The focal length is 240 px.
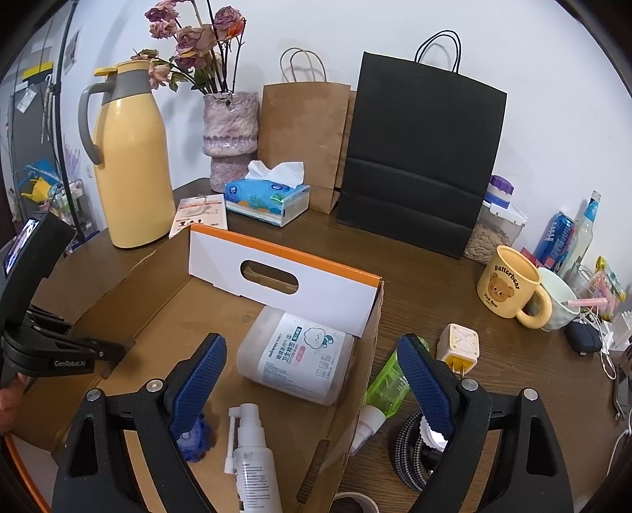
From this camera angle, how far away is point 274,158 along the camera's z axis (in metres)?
0.482

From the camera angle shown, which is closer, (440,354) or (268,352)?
(268,352)

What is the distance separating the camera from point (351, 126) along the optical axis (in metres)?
0.350

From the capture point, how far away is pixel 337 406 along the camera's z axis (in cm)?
18.0

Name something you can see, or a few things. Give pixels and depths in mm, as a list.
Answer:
- spray bottle (252, 465): 109 mm

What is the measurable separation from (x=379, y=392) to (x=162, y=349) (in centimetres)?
20.8

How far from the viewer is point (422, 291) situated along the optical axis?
1.034 feet

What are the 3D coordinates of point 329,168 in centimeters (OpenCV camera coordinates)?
(3.3, -19.0, 43.6)

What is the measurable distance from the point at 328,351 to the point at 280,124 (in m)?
0.453

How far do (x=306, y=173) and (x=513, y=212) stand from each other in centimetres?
40.7

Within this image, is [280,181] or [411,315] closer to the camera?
[411,315]

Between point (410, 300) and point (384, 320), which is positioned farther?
point (410, 300)

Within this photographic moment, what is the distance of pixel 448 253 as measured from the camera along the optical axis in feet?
1.302

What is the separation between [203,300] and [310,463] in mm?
207

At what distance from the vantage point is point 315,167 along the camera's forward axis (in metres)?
0.445

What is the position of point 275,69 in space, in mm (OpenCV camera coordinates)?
(-84, -449, 408)

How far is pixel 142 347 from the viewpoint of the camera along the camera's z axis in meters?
0.198

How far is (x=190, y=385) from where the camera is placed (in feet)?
0.234
